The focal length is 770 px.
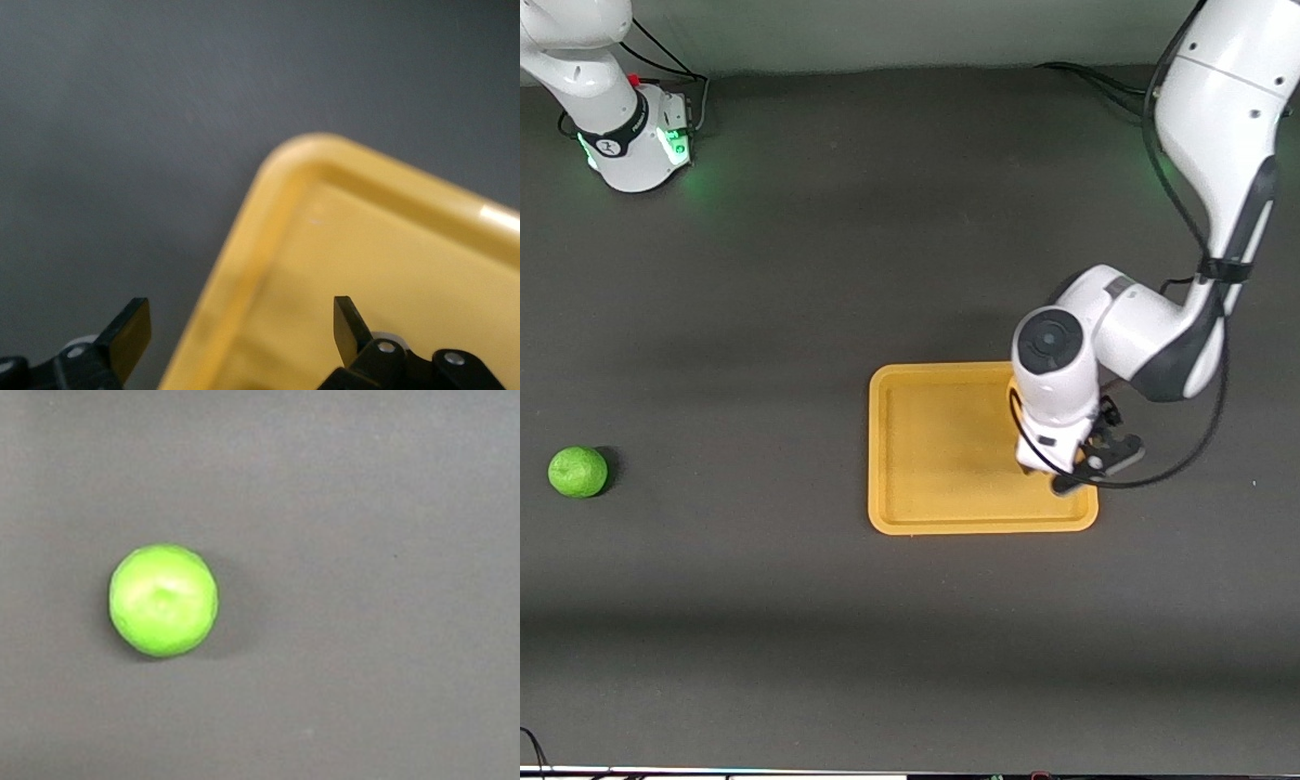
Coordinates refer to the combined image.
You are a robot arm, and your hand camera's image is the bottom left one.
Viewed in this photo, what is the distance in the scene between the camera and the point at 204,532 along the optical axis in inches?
22.88

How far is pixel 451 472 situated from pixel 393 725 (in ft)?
0.64

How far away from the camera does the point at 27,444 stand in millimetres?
565

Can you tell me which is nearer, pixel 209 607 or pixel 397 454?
pixel 209 607

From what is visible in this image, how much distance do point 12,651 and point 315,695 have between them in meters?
0.23

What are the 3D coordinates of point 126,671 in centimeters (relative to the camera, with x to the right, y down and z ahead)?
(-10.3, 6.7, 58.2)

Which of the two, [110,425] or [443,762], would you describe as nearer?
[110,425]

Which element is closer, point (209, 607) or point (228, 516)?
point (209, 607)

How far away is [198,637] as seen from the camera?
53.1 cm

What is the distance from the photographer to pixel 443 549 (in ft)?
1.96

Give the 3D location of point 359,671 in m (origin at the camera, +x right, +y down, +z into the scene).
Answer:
(0.075, 0.067, 0.598)

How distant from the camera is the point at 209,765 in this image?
593 millimetres

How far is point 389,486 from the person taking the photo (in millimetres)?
591

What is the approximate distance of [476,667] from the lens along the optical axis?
1.989ft

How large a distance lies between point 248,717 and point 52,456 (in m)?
0.25

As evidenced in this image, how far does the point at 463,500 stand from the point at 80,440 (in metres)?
0.29

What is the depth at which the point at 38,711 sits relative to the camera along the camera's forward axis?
1.898 ft
